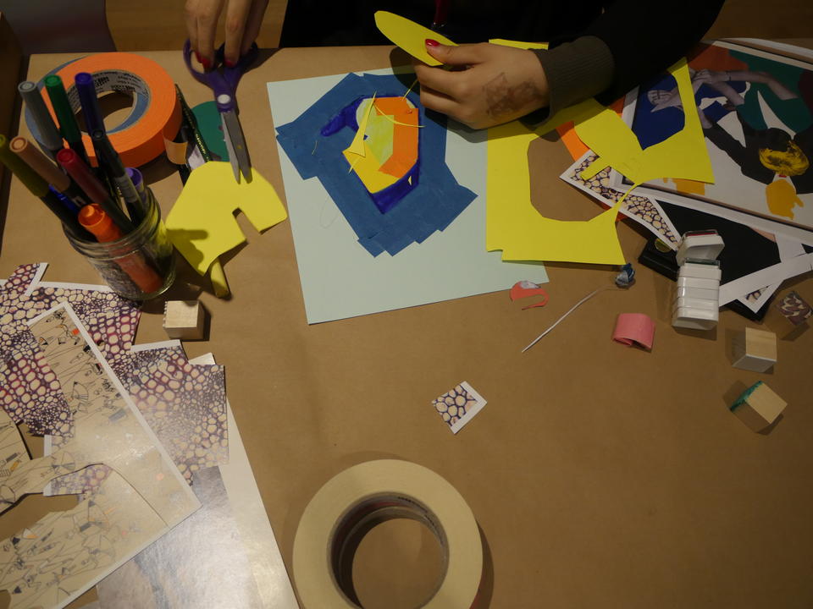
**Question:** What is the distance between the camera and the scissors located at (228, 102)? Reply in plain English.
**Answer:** Along the camera's viewing axis, the scissors located at (228, 102) is 23.1 inches out.

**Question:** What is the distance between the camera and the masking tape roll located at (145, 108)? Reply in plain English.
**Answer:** Along the camera's viewing axis, the masking tape roll located at (145, 108) is 24.2 inches out.

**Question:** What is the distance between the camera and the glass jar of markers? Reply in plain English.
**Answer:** Along the camera's viewing axis, the glass jar of markers is 20.6 inches out.

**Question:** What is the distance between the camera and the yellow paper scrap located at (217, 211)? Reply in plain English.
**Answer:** Along the camera's viewing axis, the yellow paper scrap located at (217, 211) is 23.8 inches out.

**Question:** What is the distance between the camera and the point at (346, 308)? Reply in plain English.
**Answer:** Along the camera's viewing axis, the point at (346, 308) is 22.9 inches out.

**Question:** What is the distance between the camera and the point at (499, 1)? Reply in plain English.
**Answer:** Along the camera's viewing axis, the point at (499, 1) is 31.8 inches out.

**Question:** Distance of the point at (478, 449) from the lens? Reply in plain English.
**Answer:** Along the camera's viewing axis, the point at (478, 449) is 21.5 inches out.

